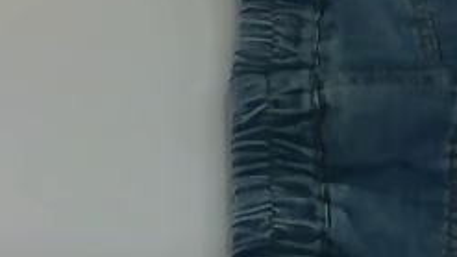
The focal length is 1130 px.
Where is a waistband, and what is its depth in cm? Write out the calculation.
Position in the image: (280, 167)
Edge pixels: (233, 115), (318, 114)
Size in pixels = sqrt((318 - 233)**2 + (115 - 114)**2) = 85 px
True size ~ 4.0 cm
Distance = focal length * true size / size in pixels = 1130 * 4.0 / 85 = 53.2 cm
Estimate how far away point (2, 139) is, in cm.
52.4
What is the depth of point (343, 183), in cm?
51.8
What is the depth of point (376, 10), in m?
0.581
